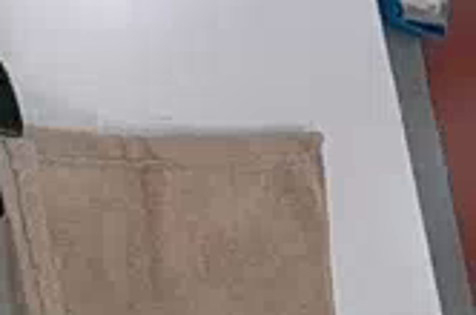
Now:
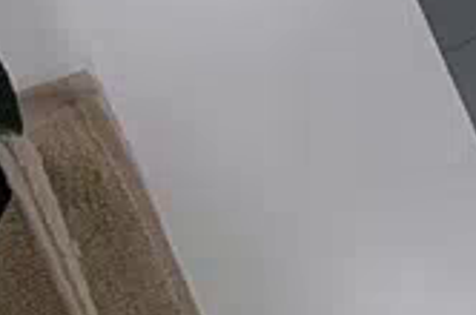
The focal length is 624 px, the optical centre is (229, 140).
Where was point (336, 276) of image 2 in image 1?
[340, 278]
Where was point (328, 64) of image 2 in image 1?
[349, 130]
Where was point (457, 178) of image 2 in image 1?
[406, 225]
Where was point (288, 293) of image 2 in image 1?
[315, 285]
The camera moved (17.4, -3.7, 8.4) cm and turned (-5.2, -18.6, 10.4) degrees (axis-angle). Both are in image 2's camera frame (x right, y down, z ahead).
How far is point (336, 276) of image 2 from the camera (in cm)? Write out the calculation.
In image 1: (340, 278)
Lens distortion: small
Without the rotation = (340, 278) rotated by (5.2, 18.6, -10.4) degrees = (588, 189)
Parallax in x = 588 - 336 = 252 px
Pixels from centre = 588 - 229 = 359 px
Depth = (focal length * move right - pixels from centre * move ahead) / parallax = (624 * 17.4 - 359 * 8.4) / 252 = (10857.6 - 3015.6) / 252 = 7842 / 252 = 31.1 cm
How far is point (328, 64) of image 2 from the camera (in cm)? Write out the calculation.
In image 1: (349, 130)
Lens distortion: small
Without the rotation = (349, 130) rotated by (5.2, 18.6, -10.4) degrees = (573, 23)
Parallax in x = 573 - 328 = 245 px
Pixels from centre = 573 - 229 = 344 px
Depth = (focal length * move right - pixels from centre * move ahead) / parallax = (624 * 17.4 - 344 * 8.4) / 245 = (10857.6 - 2889.6) / 245 = 7968 / 245 = 32.5 cm
